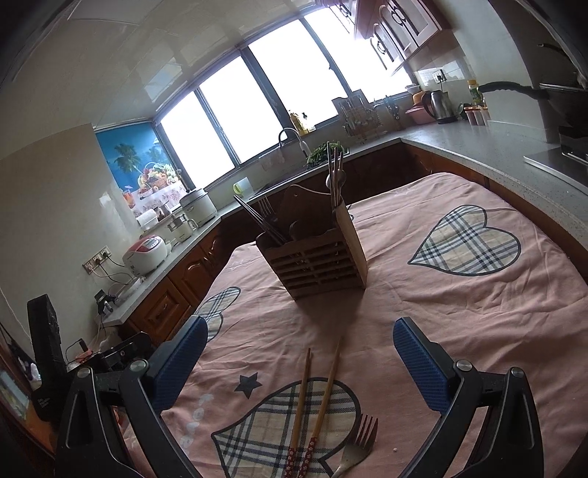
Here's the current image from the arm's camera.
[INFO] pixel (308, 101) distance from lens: 1744 millimeters
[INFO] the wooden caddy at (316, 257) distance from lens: 348 millimeters
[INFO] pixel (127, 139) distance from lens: 1609 millimeters
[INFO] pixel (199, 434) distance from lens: 220 millimeters
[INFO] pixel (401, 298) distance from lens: 292 millimeters
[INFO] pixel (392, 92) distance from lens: 1515 millimeters
